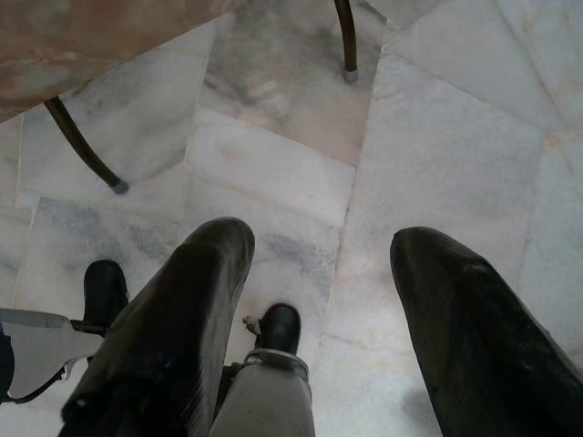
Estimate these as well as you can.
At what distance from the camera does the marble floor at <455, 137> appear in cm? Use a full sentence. The estimated depth of the marble floor at <455, 137> from the camera is 66.6 cm.
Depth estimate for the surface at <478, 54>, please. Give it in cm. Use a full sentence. From where the picture was taken, the surface at <478, 54> is about 68.1 cm away.
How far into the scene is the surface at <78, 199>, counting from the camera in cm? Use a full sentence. Looking through the camera, the surface at <78, 199> is about 65.9 cm away.
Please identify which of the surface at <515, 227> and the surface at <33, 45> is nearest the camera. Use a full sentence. Between the surface at <515, 227> and the surface at <33, 45>, the one more in the foreground is the surface at <33, 45>.
